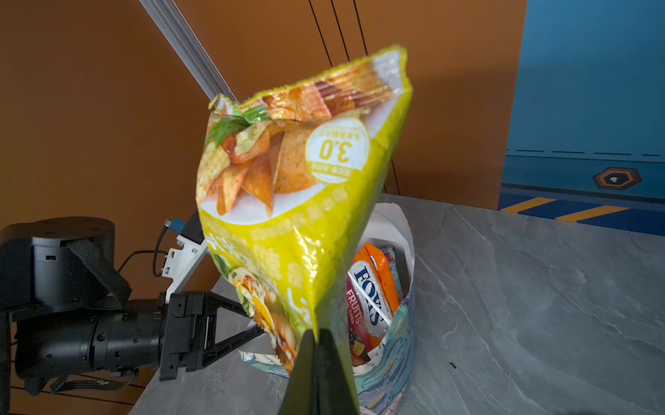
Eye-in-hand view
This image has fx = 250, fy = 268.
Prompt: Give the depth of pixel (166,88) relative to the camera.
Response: ~54.6 cm.

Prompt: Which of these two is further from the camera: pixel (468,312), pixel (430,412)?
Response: Pixel (468,312).

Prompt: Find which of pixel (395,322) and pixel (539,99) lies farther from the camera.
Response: Pixel (539,99).

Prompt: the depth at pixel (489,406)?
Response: ~38.0 cm.

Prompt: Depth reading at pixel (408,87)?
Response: ~8.8 cm.

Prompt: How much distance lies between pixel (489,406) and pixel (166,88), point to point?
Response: ~80.5 cm.

